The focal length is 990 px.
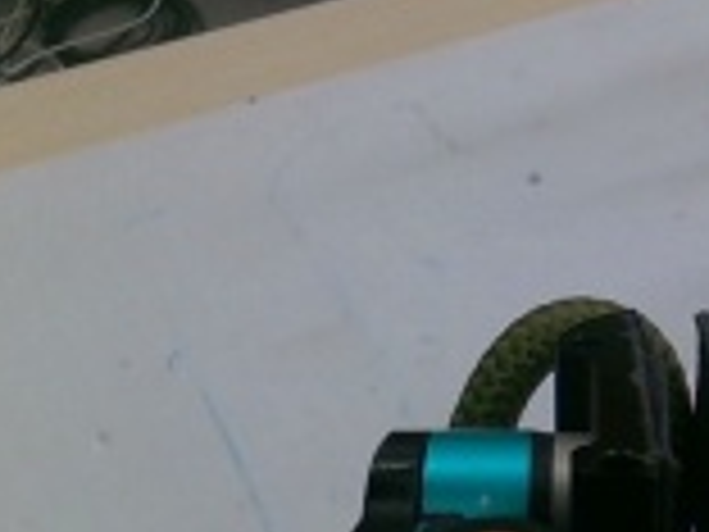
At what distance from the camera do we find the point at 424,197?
38.6 centimetres

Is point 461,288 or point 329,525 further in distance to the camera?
point 461,288

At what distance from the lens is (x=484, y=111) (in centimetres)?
41.7

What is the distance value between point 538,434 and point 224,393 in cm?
25.5

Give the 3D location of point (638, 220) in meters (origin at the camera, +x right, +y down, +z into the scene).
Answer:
(0.108, -0.018, 0.367)

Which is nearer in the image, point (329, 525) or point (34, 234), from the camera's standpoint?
point (329, 525)

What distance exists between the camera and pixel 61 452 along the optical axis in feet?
1.065

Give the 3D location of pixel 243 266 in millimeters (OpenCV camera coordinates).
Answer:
(-38, 1, 370)

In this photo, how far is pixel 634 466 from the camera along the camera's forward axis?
0.079 metres

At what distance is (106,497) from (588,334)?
0.763ft

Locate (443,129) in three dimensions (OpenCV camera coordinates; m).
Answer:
(0.037, -0.055, 0.411)

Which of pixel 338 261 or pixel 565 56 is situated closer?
pixel 338 261

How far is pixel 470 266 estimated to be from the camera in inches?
14.17

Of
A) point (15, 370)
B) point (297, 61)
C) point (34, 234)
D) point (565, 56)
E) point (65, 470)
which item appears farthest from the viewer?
point (297, 61)

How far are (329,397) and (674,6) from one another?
0.263m

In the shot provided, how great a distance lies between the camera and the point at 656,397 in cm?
9.1

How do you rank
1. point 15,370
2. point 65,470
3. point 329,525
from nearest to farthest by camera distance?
1. point 329,525
2. point 65,470
3. point 15,370

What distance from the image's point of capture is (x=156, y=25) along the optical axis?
1.592 m

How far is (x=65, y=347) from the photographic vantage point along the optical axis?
0.352 metres

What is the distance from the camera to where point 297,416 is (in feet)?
1.063

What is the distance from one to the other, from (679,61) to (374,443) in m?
0.232

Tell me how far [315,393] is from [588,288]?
102mm

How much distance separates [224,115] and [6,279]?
0.108 metres
